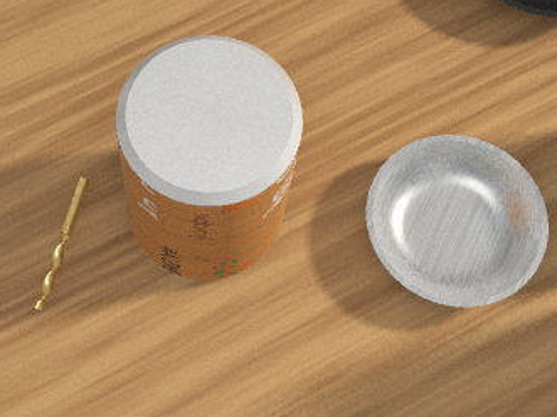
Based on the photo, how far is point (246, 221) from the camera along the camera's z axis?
468 millimetres

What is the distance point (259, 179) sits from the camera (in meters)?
0.442

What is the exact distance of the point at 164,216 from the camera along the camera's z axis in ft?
1.524

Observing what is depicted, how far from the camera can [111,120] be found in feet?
1.852

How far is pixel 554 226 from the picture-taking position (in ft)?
1.845
